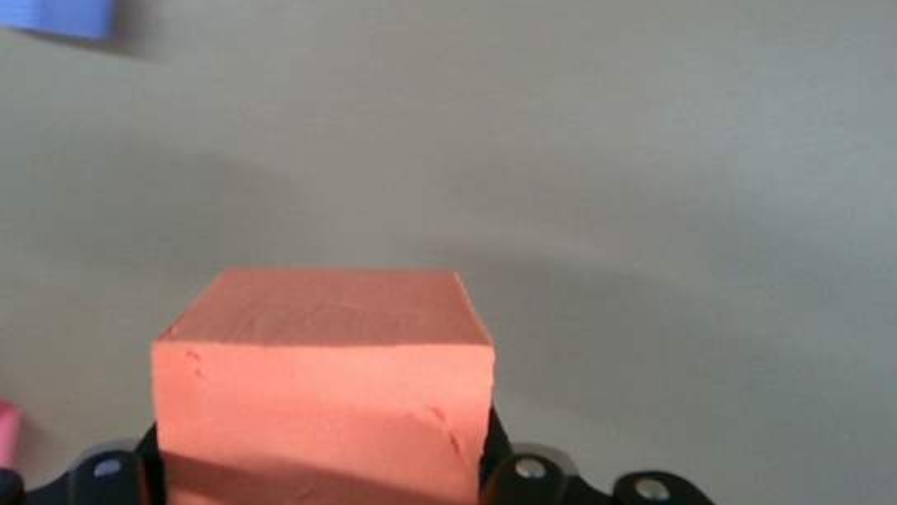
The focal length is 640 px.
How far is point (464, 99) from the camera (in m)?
0.306
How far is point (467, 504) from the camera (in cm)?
12.1
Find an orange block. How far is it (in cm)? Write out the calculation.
Position in the image: (324, 393)
Edge pixels: (157, 422), (487, 422)
Span in pixels = 487 - 157 = 330 px
Real span ~ 6.1 cm
Distance from the camera = focal length * real span / span in pixels = 640 * 6.1 / 330 = 11.8 cm
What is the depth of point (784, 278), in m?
0.303
